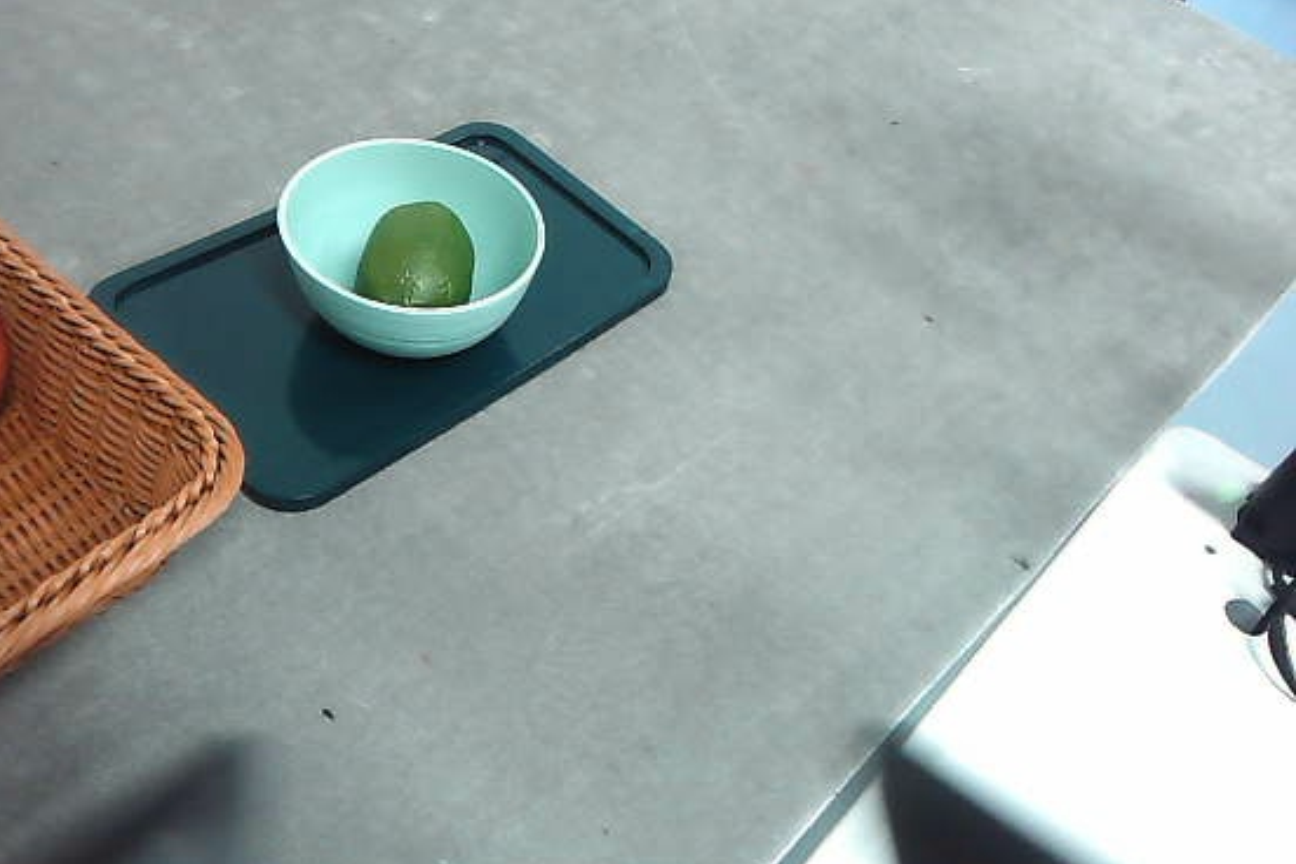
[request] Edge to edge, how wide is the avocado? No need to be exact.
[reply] 0.05m
